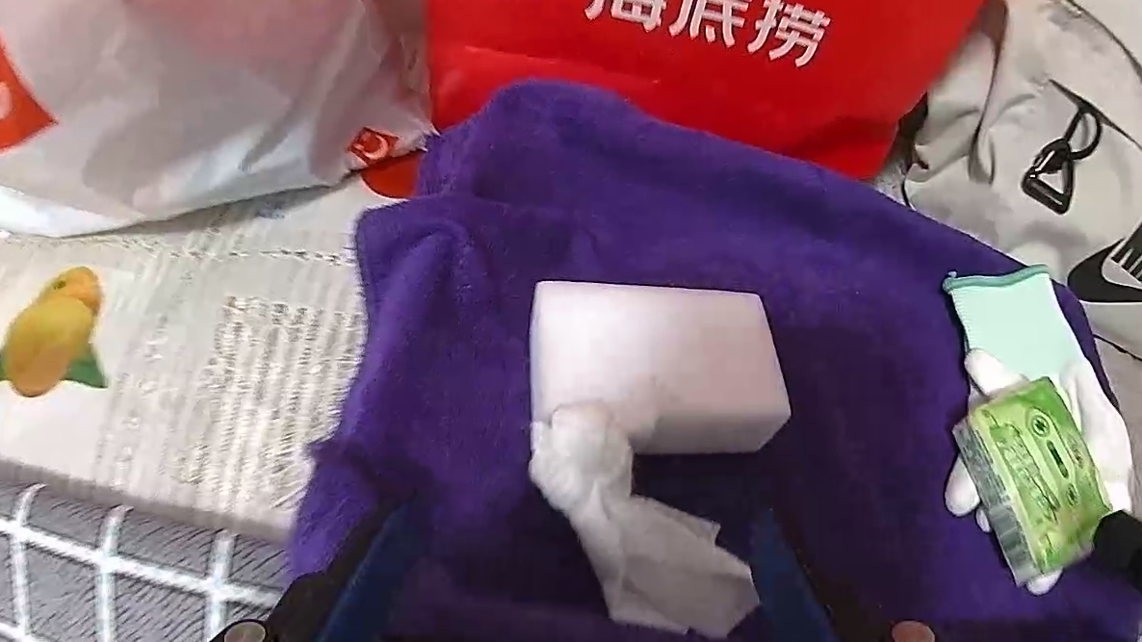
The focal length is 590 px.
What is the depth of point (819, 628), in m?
0.078
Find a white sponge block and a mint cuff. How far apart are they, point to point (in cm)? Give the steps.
White sponge block: at (657, 360), depth ≈ 17.9 cm
Mint cuff: at (999, 321), depth ≈ 23.6 cm
Offset across the image ≈ 18.3 cm
Depth offset = 23.6 − 17.9 = 5.7 cm
Total distance = √(offset across the image² + depth offset²) = √(18.3² + 5.7²) = 19.2 cm
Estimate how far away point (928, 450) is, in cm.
22.0
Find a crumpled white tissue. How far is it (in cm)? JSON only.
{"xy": [637, 533], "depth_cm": 15.9}
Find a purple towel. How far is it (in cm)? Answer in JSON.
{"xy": [686, 254], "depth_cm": 24.3}
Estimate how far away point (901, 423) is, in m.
0.224
